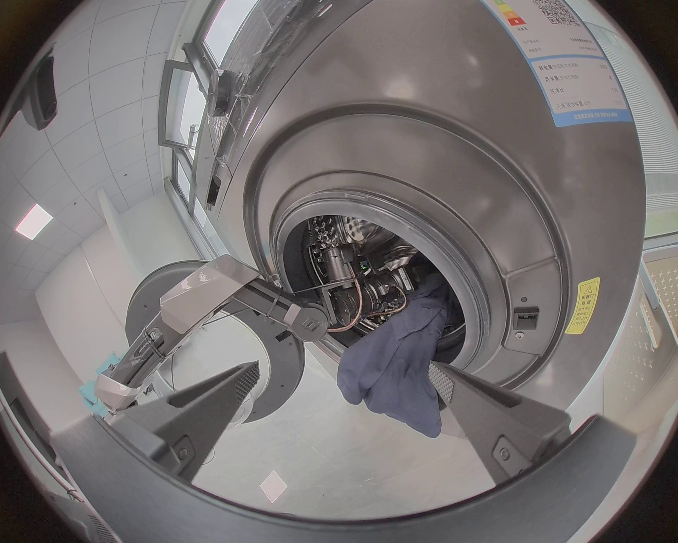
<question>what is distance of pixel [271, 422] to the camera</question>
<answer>~620 mm</answer>
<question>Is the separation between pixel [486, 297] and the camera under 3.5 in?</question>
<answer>no</answer>
